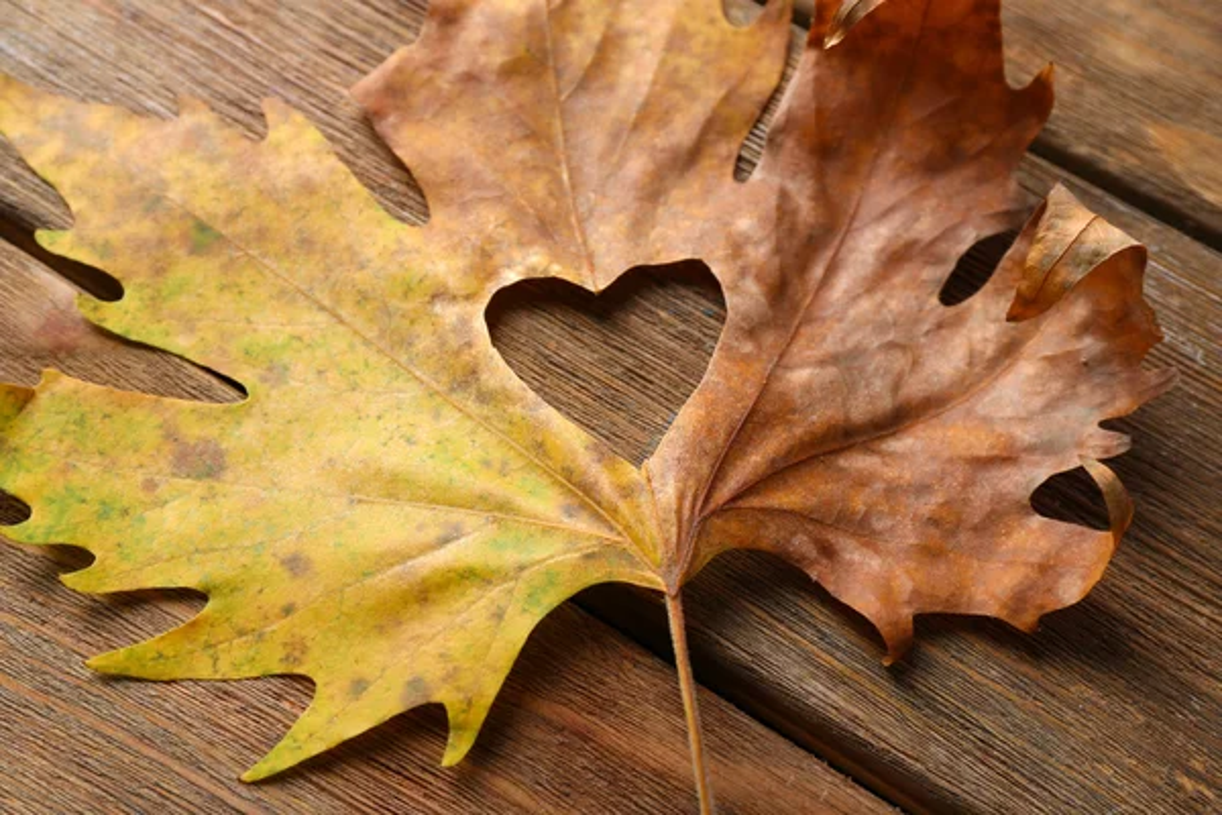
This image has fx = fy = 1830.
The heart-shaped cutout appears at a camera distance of 31.7 cm.
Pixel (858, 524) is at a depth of 29.4 cm.
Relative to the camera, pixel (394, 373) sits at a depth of 29.3 cm.
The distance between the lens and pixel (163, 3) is 32.7 cm.
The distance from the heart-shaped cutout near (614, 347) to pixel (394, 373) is 4.3 cm.
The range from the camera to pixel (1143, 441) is 31.5 cm.
